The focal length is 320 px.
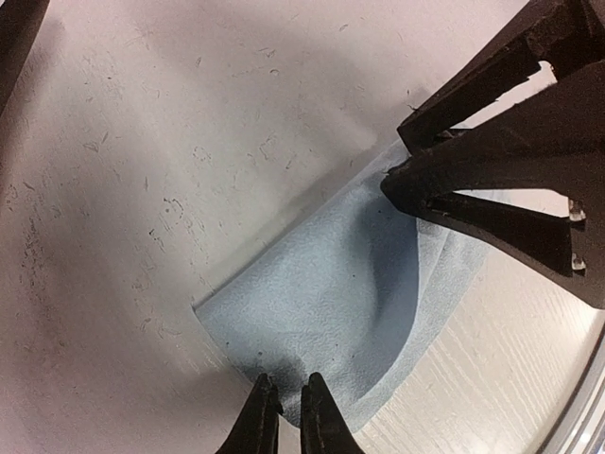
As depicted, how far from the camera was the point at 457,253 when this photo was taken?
0.400ft

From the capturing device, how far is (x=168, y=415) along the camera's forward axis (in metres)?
0.087

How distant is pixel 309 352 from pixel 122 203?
0.079 m

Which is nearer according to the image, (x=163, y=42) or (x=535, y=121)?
(x=535, y=121)

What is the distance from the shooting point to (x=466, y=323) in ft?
0.391

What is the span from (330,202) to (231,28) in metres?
0.086

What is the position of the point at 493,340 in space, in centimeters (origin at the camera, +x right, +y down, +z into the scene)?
(9.1, 5.4, 12.2)

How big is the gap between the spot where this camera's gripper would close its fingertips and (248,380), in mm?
14

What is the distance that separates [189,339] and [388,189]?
0.258ft

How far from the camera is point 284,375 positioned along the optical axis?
97 millimetres

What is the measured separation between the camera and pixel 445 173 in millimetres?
74

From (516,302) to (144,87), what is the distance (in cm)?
18.9

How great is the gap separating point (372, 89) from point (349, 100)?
0.048ft

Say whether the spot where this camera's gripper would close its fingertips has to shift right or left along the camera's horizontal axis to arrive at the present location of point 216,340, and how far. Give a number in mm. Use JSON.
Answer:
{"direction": "left", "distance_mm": 24}

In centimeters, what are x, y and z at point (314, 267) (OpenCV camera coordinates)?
(0.6, 1.5, 10.6)

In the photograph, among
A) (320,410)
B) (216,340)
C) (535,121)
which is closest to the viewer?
(535,121)

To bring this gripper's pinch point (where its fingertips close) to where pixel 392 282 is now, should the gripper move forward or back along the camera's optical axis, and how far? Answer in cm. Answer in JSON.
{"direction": "forward", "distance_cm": 1.9}

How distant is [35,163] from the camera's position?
90mm

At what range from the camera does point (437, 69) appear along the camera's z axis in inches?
5.67

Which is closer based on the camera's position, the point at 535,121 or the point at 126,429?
the point at 535,121

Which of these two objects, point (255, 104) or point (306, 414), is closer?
point (306, 414)

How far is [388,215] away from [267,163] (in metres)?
0.048

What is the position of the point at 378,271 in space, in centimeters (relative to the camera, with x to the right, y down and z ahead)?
(3.0, 1.8, 11.1)

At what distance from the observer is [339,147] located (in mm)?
120

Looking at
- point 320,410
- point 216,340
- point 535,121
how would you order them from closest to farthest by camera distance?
point 535,121 < point 320,410 < point 216,340

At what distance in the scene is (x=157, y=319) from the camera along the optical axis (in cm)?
9.3

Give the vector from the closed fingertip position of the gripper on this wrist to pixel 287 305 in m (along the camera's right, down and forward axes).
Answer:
(-0.001, -0.026, 0.008)
